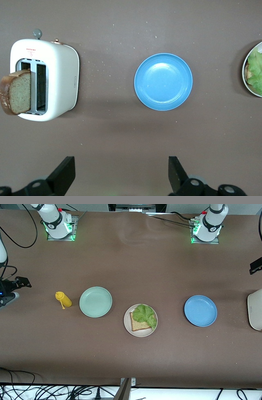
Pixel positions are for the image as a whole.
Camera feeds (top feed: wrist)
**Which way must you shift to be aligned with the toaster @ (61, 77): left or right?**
Hmm, left.

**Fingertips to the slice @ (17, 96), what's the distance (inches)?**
Roughly 13.9 inches.

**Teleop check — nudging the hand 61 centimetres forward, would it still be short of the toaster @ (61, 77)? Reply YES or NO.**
NO

